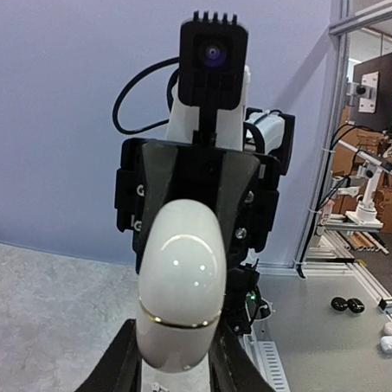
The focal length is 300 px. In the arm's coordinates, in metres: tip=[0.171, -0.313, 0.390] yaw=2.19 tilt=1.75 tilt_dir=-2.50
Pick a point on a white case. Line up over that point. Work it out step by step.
White case: at (180, 280)
Where the gripper would land: (174, 332)
Error right in the picture ≈ -0.003 m
Error up in the picture ≈ -0.018 m, ignoring height (the point only appears above the landing spot because of the viewpoint)
Picture right, in the arm's axes = (cos(yaw), sin(yaw)) = (cos(2.19), sin(2.19)) = (-0.580, 0.814)
Picture up, in the arm's axes = (-sin(yaw), cos(yaw)) = (-0.814, -0.580)
Move = error right · picture right + error up · picture up = -0.003 · (-0.580, 0.814) + (-0.018) · (-0.814, -0.580) = (0.016, 0.008) m
New position = tip + move = (0.171, -0.313) + (0.016, 0.008) = (0.187, -0.305) m
Length of the move = √(0.016² + 0.008²) = 0.018 m
Already lined up (within 0.02 m)? 0.018 < 0.02, so yes
